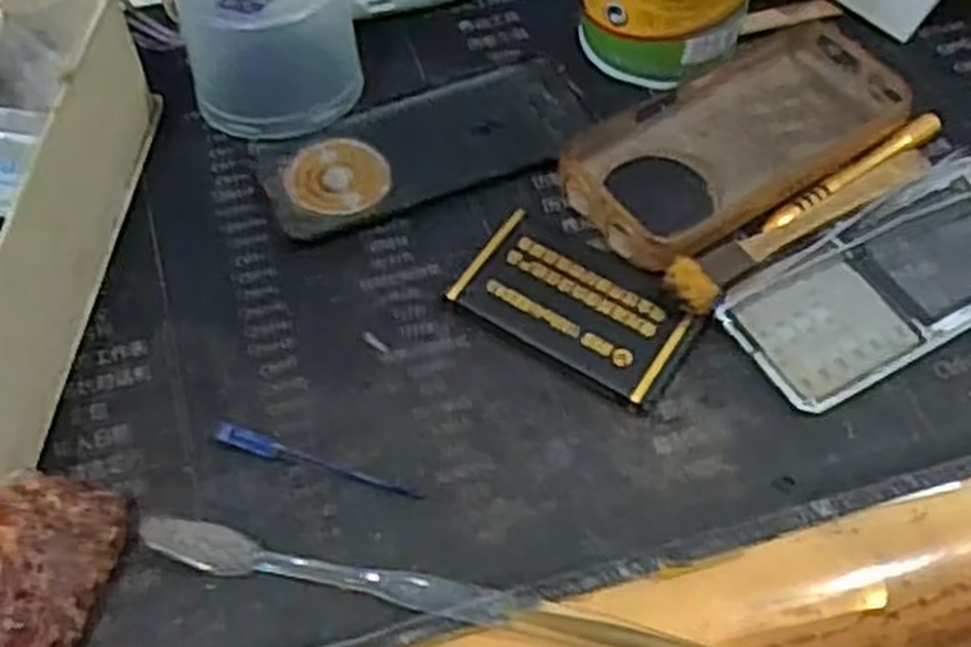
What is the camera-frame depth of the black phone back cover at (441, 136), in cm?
39.0
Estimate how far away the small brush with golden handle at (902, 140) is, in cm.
36.3
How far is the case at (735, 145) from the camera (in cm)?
38.3
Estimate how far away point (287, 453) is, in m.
0.31
